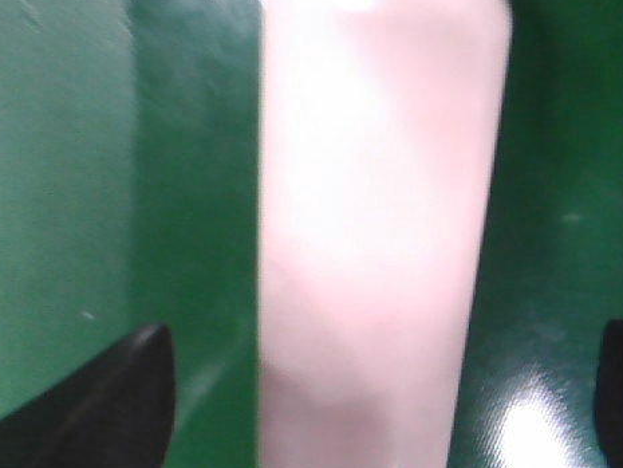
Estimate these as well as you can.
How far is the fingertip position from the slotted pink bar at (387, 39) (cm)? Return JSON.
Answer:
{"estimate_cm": 5.9}
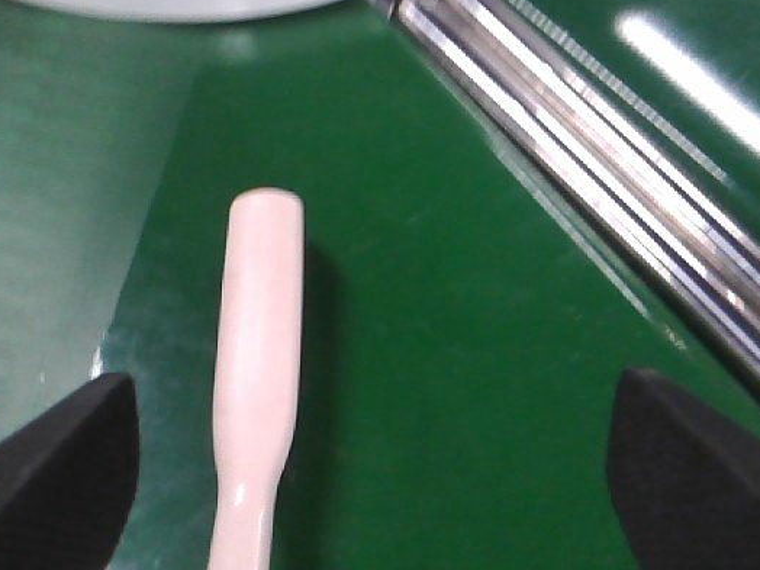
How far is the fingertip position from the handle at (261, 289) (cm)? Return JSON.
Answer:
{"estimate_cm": 23.3}
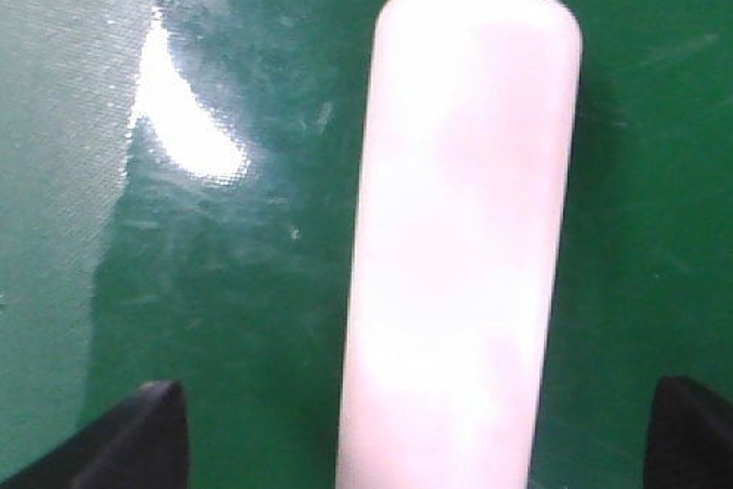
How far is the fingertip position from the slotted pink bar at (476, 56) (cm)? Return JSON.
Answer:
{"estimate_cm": 6.7}
